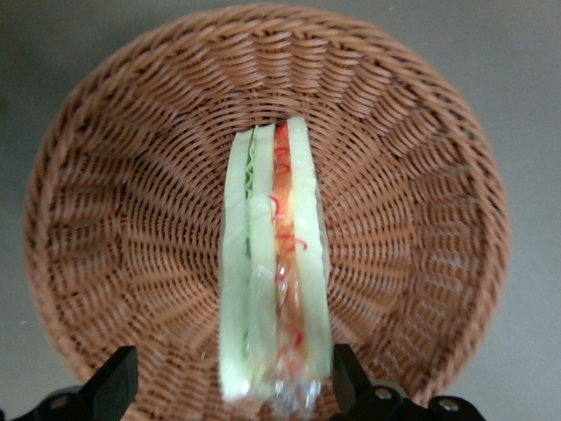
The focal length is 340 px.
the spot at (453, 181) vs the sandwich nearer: the sandwich
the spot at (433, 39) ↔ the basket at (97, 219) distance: 26.4 centimeters
